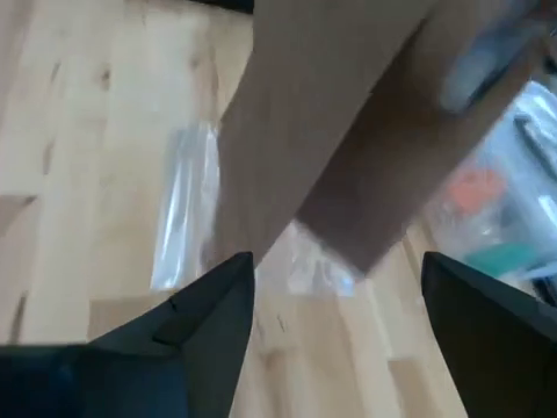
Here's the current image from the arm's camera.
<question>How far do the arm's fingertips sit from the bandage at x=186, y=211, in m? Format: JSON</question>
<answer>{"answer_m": 0.309}</answer>
